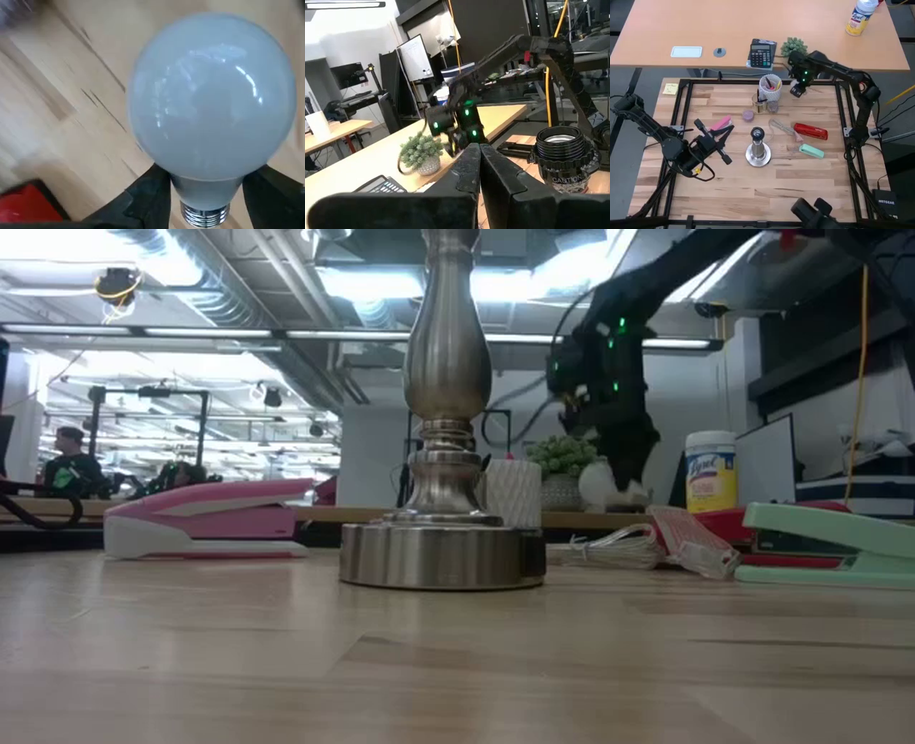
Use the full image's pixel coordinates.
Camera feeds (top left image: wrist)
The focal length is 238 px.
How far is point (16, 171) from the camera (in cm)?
20.7
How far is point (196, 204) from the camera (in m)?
0.101
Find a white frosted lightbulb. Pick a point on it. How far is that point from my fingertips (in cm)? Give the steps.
Where the fingertips would meet: pixel (207, 169), depth ≈ 10.9 cm
White frosted lightbulb: pixel (211, 116), depth ≈ 6.8 cm
Forward = object depth - fingertip depth = 6.8 - 10.9 = -4.1 cm
Right of the fingertips ≈ -0.3 cm
Down from the fingertips ≈ -2.2 cm
Total distance = √(forward² + right² + down²) = √((-4.1)² + (-0.3)² + (-2.2)²) = 4.7 cm
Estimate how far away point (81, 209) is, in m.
0.223
